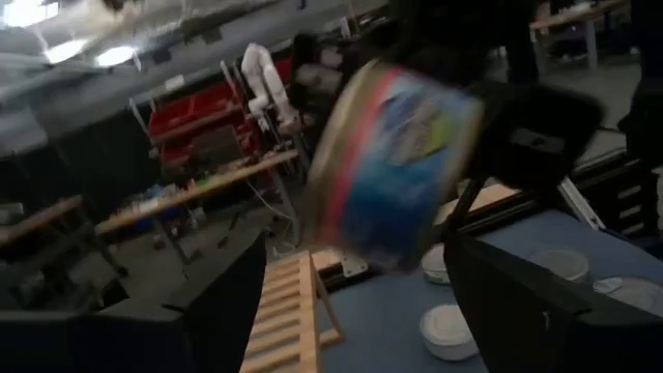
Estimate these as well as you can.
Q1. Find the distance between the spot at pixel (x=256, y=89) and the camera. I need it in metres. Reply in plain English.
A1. In this image, the depth of the spot at pixel (x=256, y=89) is roughly 2.531 metres.

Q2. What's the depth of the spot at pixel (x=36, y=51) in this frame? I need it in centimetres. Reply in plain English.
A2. Measured from the camera, the spot at pixel (x=36, y=51) is 379.8 centimetres away.

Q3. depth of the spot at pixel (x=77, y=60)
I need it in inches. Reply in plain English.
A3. Measured from the camera, the spot at pixel (x=77, y=60) is 154.8 inches away.

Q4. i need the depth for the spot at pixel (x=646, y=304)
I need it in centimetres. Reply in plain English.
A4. In this image, the depth of the spot at pixel (x=646, y=304) is roughly 39.2 centimetres.

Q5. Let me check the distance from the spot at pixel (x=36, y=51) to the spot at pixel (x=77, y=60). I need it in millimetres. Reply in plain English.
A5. The actual distance between the spot at pixel (x=36, y=51) and the spot at pixel (x=77, y=60) is close to 381 millimetres.

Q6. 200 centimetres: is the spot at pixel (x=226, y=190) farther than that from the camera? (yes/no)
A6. yes

